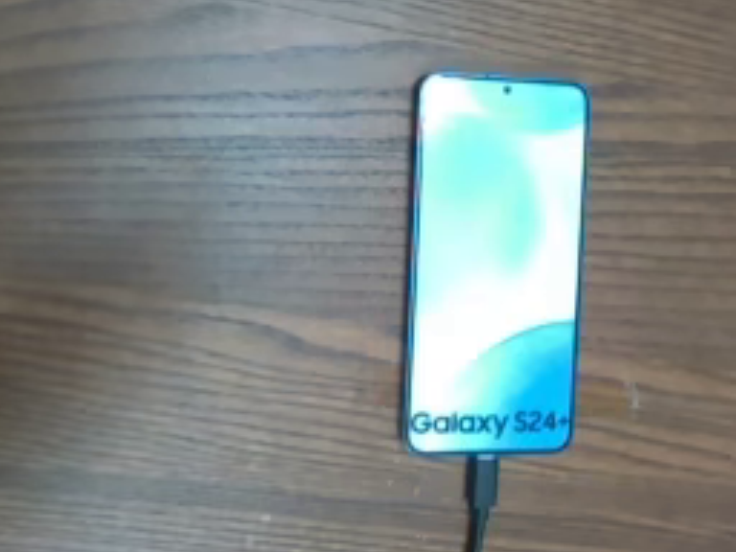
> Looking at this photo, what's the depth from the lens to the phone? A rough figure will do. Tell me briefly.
Looks like 386 mm.
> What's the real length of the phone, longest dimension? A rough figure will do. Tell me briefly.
155 mm end to end.
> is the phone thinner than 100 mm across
Yes.
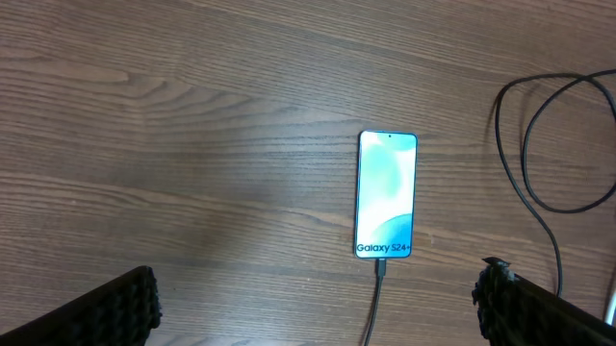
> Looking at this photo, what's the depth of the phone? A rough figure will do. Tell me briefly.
Looks like 384 mm.
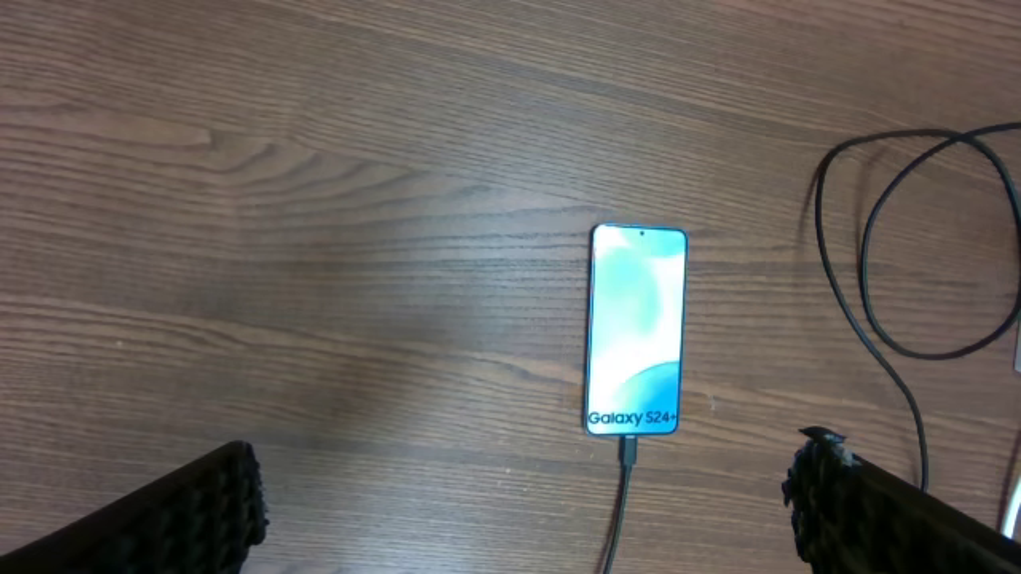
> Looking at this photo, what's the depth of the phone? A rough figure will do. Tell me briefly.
Looks like 386 mm.
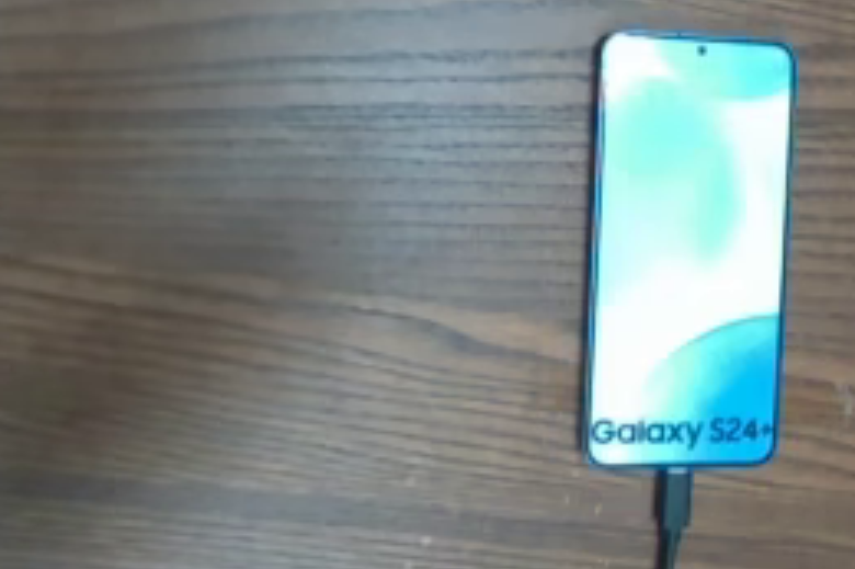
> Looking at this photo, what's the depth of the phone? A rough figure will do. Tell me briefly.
Looks like 386 mm.
